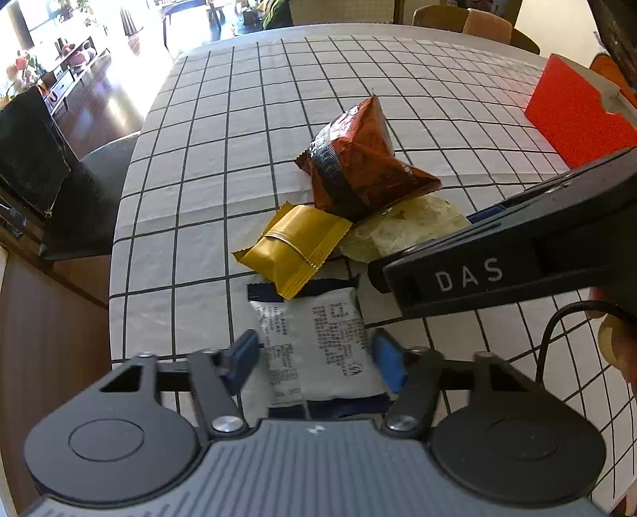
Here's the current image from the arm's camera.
**Please identify which of the spot at pixel (x=270, y=124) and the spot at pixel (x=354, y=405) is nearest the camera. Tell me briefly.**
It's the spot at pixel (x=354, y=405).

**distance the spot at pixel (x=544, y=167) and the spot at pixel (x=505, y=323)
Tell me briefly.**
I'd say 0.200 m.

**Checking: how far is the spot at pixel (x=544, y=167) from my camera right now? Tell me briefly.**
Its depth is about 0.235 m.

**Guess how far the spot at pixel (x=106, y=77) is from the lens. Tell me briefly.**
Close to 2.039 m.

**The spot at pixel (x=505, y=323) is less than 0.33 m from camera, true? Write 1 for yes and 0 for no.**
1

**Work out which of the spot at pixel (x=274, y=43) and the spot at pixel (x=366, y=455) is closer to the camera. Tell me briefly.**
The spot at pixel (x=366, y=455), it seems.

